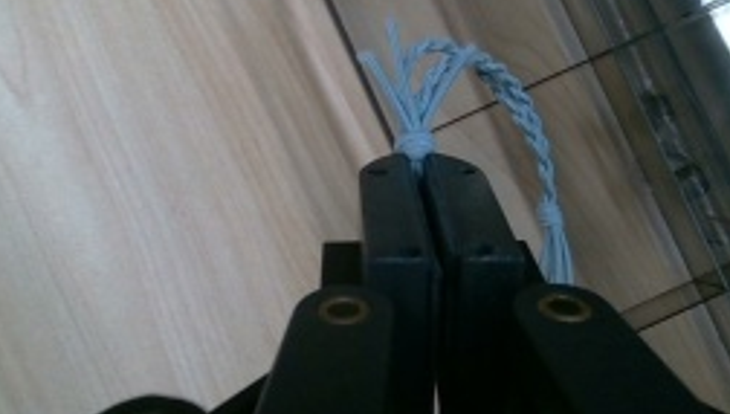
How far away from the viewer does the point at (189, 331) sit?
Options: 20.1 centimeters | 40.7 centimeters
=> 20.1 centimeters
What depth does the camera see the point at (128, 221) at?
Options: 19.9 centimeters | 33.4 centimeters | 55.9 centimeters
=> 19.9 centimeters
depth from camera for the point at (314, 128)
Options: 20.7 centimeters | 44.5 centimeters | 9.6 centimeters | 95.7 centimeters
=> 20.7 centimeters
